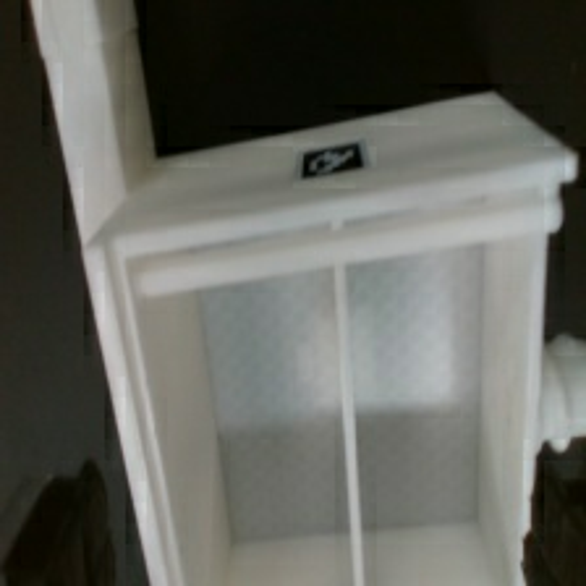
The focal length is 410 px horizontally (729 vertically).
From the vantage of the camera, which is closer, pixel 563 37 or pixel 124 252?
pixel 124 252

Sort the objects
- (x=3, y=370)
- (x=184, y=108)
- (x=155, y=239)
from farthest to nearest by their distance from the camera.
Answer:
(x=3, y=370) → (x=184, y=108) → (x=155, y=239)

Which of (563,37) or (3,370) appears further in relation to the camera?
(3,370)

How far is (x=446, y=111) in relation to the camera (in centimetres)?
15.1

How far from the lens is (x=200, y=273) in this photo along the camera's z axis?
0.374 ft

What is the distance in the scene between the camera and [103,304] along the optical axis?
11.5 cm

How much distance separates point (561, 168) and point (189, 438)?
129 mm

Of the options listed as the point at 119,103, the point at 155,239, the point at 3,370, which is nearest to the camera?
the point at 155,239

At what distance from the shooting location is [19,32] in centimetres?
16.1

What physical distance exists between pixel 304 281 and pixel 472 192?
0.078 meters

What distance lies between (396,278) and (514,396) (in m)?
0.048

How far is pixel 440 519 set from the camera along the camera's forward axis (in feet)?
0.630

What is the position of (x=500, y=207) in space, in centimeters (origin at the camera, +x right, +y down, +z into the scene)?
(5.3, -1.2, 10.8)

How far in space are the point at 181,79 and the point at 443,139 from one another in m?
0.099

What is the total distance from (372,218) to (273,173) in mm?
37

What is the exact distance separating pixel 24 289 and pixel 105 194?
78 millimetres

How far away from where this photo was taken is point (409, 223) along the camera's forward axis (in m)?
0.110

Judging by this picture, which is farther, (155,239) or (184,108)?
(184,108)

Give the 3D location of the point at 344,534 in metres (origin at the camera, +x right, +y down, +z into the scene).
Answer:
(0.022, 0.065, 0.195)

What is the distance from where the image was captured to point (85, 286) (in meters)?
0.186

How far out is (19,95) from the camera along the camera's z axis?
0.549ft

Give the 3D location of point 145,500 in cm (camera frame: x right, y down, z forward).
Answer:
(-4.9, 3.9, 13.4)

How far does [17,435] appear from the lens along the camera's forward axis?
20.7cm
